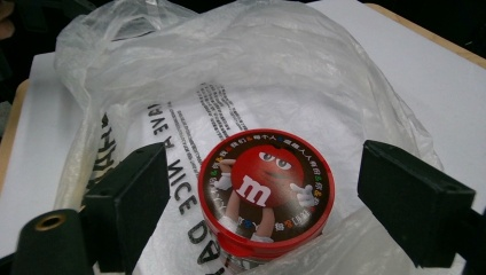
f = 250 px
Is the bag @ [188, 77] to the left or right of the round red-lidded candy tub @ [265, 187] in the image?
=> Left.
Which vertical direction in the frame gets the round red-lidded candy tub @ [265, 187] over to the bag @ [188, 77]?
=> Up.
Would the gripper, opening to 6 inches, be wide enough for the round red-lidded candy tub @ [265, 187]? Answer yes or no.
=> Yes.
